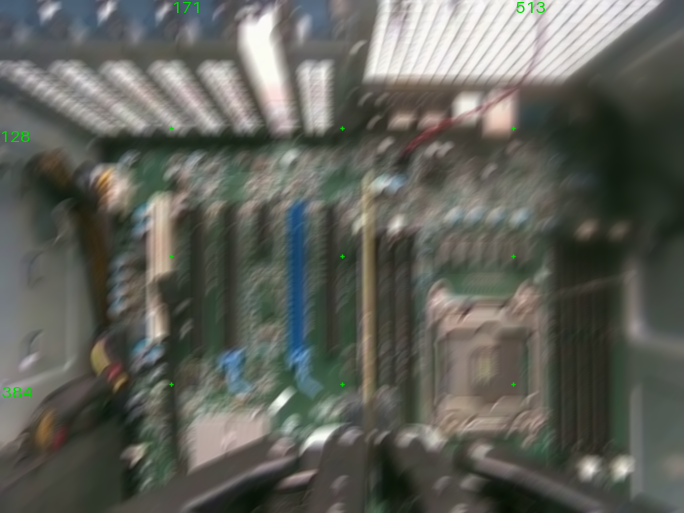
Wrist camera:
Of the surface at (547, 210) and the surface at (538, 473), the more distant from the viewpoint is the surface at (547, 210).
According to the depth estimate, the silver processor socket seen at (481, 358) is 10 inches from the camera.
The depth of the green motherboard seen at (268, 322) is 10 inches.
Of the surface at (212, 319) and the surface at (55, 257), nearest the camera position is the surface at (55, 257).
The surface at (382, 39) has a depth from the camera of 7 inches.
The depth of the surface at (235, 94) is 8 inches.
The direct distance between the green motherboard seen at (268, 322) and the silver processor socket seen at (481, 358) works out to 5 inches.
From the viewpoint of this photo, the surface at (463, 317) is 10 inches away.
